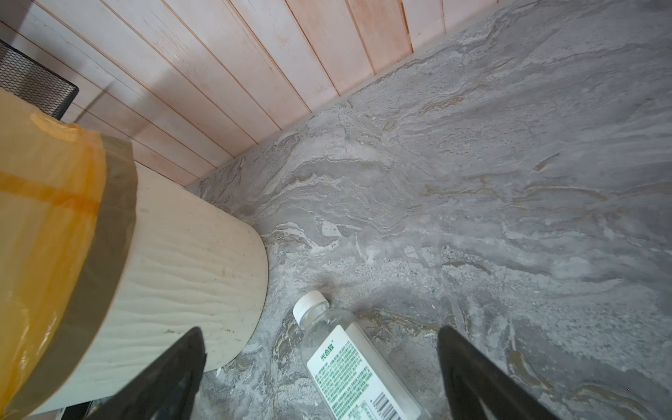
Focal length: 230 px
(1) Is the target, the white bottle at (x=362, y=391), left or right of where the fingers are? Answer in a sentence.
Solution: Relative to the gripper, the white bottle at (x=362, y=391) is on the right.
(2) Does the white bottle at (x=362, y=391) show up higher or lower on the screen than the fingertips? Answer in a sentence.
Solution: In the 2D image, the white bottle at (x=362, y=391) appears lower than the fingertips.
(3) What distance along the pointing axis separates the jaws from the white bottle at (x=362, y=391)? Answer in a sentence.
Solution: Projected onto the approach axis, the distance from the fingertips to the white bottle at (x=362, y=391) comes to 5.0 centimetres.
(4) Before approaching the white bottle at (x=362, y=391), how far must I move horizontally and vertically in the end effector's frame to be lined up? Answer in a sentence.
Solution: It's 3.9 centimetres right and 13.6 centimetres down in the gripper's frame.
